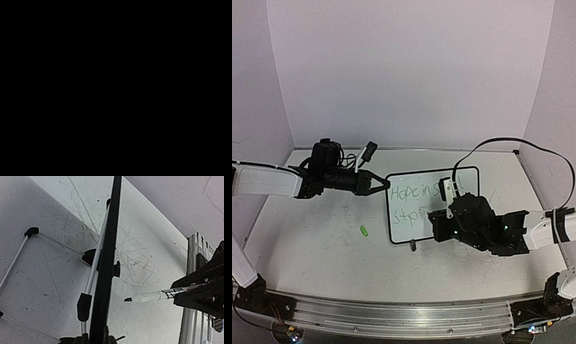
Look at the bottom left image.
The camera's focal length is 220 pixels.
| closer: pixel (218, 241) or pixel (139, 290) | pixel (139, 290) |
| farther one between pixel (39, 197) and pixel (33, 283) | pixel (39, 197) |
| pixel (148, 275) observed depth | 18.5 in |
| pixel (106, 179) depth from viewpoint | 22.4 in |
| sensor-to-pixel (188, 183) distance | 24.7 in |
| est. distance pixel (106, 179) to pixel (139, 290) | 12.6 in |
